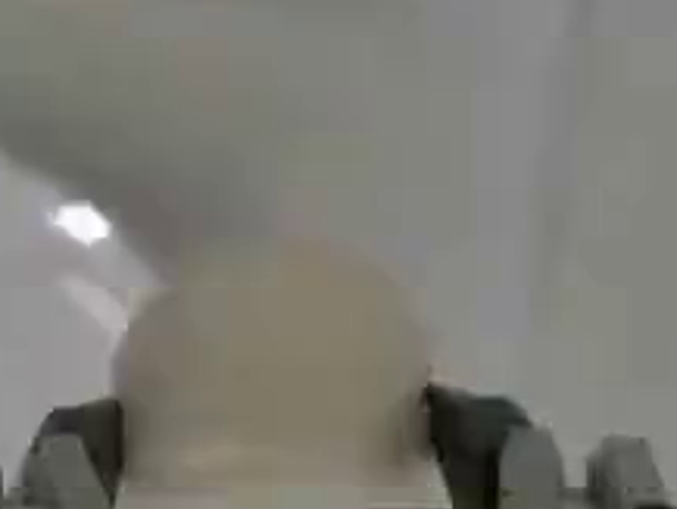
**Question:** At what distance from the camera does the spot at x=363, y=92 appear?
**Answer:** 0.505 meters.

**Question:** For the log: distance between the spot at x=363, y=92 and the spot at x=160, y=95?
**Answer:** 0.106 meters.

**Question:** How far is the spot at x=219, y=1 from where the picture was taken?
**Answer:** 0.465 meters.

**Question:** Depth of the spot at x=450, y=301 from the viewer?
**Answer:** 0.535 meters.

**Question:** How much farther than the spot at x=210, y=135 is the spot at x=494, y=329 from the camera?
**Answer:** 0.085 meters.

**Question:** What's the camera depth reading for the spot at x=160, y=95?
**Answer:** 0.452 meters.

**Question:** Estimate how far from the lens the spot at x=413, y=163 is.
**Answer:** 0.521 meters.

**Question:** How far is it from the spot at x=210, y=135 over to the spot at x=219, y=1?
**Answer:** 0.062 meters.

